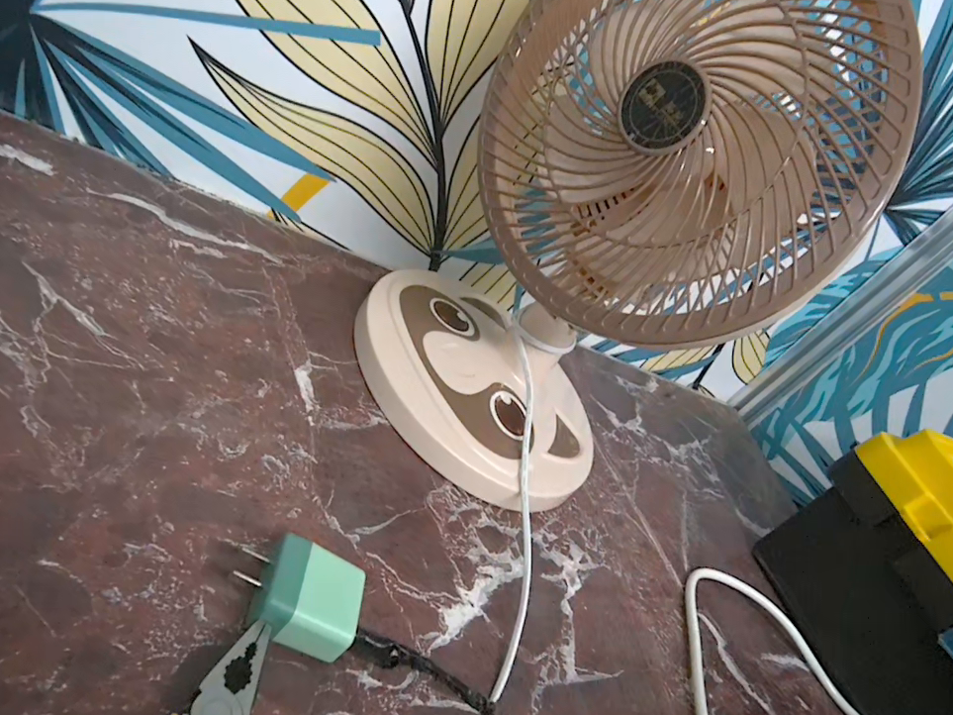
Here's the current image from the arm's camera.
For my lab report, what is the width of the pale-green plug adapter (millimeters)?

48mm

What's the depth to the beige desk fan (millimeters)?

360mm

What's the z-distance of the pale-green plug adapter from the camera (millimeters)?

300mm

